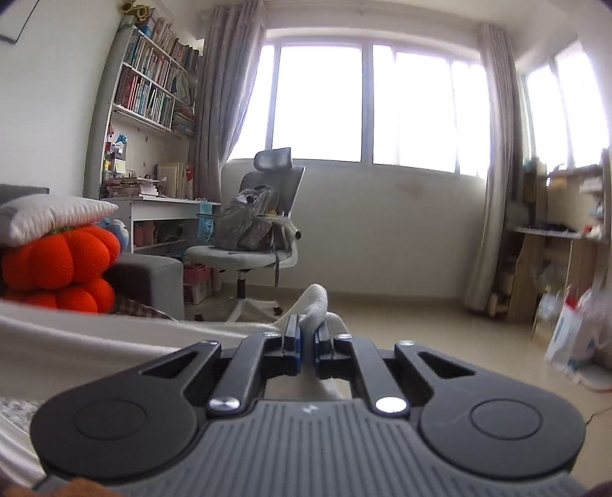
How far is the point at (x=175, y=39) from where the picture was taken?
about 144.8 cm
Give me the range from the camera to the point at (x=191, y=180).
about 192.6 cm
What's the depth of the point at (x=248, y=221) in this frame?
about 148.9 cm
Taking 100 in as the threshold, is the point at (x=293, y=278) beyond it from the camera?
no
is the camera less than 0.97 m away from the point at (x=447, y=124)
no
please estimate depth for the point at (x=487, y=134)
about 184.7 cm
